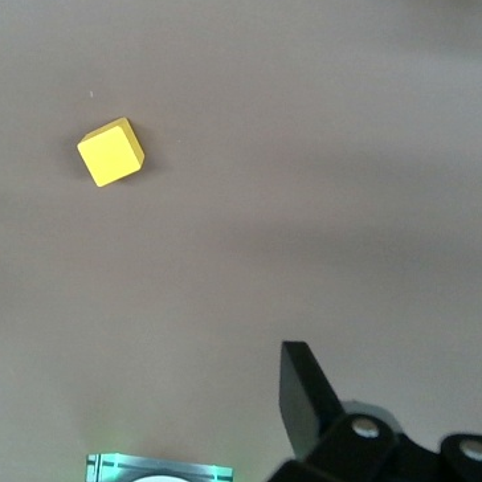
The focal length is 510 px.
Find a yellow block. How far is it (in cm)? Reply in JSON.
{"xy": [110, 151], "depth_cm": 51.0}
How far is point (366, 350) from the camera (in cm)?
61.8
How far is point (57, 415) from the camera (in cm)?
66.1
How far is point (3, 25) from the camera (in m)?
0.534
